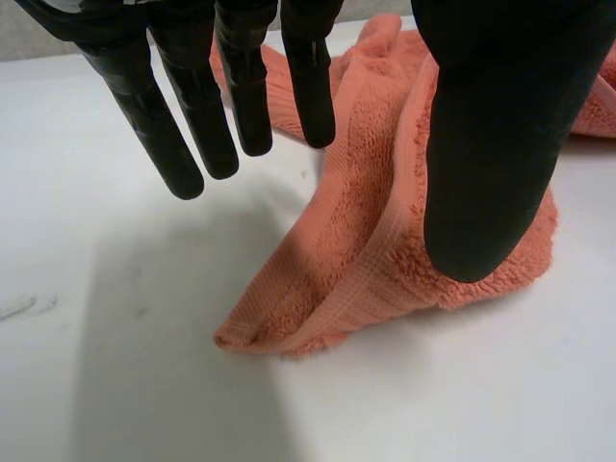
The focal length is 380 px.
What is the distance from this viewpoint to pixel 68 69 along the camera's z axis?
49.4 centimetres

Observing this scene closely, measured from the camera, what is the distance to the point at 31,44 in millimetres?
555

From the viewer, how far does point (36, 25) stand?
54.6 centimetres

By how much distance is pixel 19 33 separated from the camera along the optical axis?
54.4 centimetres
